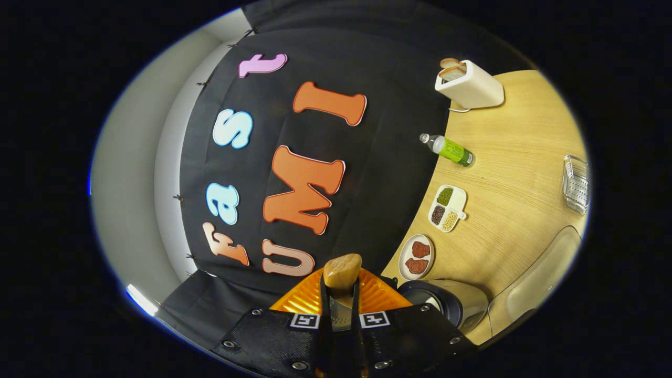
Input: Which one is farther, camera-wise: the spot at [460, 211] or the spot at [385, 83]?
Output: The spot at [385, 83].
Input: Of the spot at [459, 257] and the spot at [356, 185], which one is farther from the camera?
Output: The spot at [356, 185].
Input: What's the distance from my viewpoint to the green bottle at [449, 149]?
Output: 39.4 cm.
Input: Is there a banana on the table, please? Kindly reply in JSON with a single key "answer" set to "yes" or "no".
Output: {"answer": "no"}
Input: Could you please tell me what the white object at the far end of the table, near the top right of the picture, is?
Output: A white toaster with bread
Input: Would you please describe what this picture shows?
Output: A fisheye view from a gripper holding a tan object, with a wooden table of food and kitchen items on the right and large colourful letters on a black backdrop.
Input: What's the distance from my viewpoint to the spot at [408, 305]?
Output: 7.2 cm.
